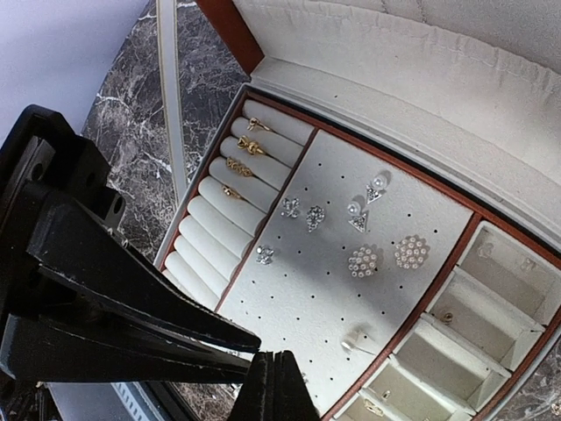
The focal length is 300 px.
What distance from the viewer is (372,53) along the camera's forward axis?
0.117m

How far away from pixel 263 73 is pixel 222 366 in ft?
0.549

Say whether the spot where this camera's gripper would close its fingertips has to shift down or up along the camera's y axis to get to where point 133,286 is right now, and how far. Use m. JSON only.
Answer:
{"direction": "up", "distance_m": 0.031}

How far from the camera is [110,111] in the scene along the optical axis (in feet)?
1.377

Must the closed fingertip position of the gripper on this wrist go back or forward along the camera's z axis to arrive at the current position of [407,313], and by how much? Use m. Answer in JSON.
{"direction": "forward", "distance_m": 0.026}

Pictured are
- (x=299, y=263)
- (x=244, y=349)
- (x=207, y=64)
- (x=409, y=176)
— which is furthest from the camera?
(x=207, y=64)

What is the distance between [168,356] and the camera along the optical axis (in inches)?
3.12

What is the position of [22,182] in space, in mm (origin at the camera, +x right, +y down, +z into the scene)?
(-75, -9, 69)

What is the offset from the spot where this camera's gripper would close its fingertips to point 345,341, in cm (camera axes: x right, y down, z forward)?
(3.5, 1.1, 3.9)

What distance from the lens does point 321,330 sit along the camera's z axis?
0.458ft

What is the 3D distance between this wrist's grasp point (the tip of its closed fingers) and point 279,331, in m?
0.059

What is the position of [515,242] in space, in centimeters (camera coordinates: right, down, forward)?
(10.3, 1.3, 9.8)

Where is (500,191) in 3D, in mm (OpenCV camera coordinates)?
(99, -8, 104)

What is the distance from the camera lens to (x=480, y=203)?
4.36 inches

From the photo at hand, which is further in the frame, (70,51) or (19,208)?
(70,51)

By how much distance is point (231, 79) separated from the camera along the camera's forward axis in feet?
0.913

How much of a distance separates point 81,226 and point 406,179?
127 mm

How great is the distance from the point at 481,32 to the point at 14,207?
153mm

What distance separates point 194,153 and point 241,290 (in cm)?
17.4

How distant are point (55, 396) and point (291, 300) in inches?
29.30

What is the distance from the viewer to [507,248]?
0.369 ft

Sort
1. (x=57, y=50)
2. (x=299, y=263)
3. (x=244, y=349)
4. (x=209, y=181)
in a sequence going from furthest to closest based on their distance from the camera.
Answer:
(x=57, y=50) → (x=209, y=181) → (x=299, y=263) → (x=244, y=349)

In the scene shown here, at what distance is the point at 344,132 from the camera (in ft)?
0.488

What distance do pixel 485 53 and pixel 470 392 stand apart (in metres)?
0.151

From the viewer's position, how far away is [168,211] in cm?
30.4

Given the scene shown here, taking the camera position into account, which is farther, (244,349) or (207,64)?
(207,64)
